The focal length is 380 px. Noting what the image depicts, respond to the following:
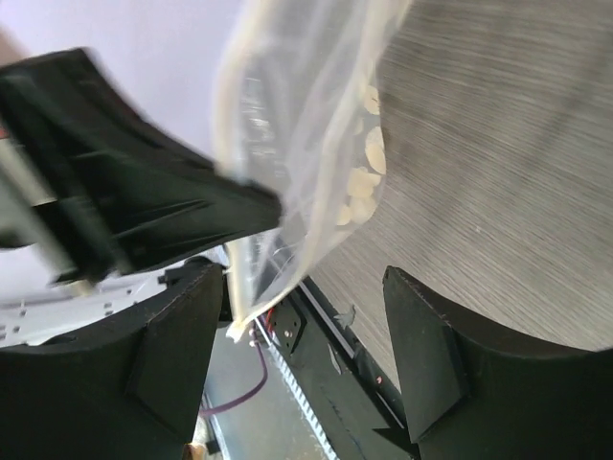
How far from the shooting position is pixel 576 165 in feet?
0.715

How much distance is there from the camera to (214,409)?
81.4 centimetres

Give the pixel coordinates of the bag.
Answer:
[306, 143]

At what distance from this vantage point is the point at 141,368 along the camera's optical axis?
0.078m

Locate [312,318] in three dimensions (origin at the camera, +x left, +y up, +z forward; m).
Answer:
(-0.006, -0.110, 0.464)

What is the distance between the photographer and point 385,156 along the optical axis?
34.8cm

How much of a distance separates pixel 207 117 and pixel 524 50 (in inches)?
22.03

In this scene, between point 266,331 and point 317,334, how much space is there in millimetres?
145

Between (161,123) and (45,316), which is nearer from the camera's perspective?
(45,316)

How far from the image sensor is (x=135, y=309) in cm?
9.7

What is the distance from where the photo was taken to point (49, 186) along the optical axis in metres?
0.150

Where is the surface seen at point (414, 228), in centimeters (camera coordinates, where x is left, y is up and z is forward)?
(-9.2, 0.1, 32.3)

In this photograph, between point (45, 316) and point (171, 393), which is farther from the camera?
point (45, 316)

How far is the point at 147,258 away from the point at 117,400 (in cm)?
12.4

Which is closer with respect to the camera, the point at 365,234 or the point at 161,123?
the point at 365,234

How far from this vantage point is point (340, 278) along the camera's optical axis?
414 mm

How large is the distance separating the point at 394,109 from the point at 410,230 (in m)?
0.109

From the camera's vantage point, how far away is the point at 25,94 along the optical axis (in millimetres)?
137
